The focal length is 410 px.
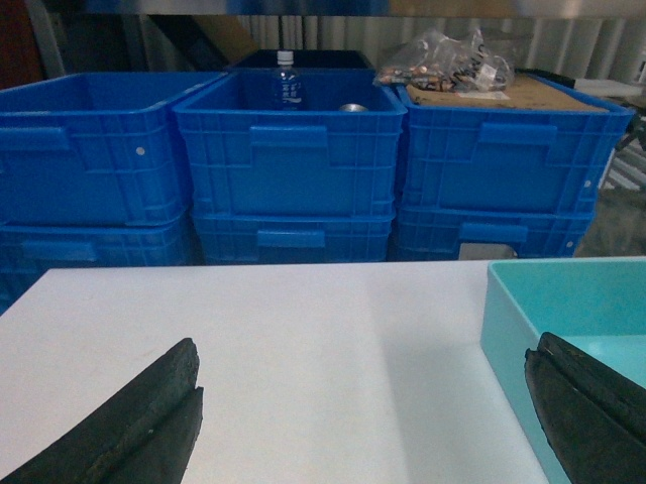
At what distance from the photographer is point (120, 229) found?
0.578m

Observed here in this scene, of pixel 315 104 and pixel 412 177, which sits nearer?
pixel 412 177

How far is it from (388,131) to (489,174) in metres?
0.181

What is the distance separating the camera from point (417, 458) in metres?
0.339

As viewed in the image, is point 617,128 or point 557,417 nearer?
point 557,417

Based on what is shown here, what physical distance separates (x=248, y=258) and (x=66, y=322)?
26.1cm

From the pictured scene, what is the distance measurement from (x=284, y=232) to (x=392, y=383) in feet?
0.977

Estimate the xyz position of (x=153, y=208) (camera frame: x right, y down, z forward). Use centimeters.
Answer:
(-24.5, -6.1, 56.3)

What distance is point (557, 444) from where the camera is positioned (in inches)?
3.73

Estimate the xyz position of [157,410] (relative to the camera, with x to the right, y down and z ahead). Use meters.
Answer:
(-0.035, 0.032, 0.082)

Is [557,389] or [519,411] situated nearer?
[557,389]

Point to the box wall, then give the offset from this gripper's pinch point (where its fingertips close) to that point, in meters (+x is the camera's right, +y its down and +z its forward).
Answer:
[505, 314], offset (0.151, 0.035, 0.276)

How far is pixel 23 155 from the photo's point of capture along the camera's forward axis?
1.724ft

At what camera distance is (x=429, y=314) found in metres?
0.503

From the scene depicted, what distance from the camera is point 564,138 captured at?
586 mm

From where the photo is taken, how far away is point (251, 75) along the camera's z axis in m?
0.883

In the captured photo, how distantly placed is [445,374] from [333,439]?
5.38 inches

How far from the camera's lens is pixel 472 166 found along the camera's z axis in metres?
0.616
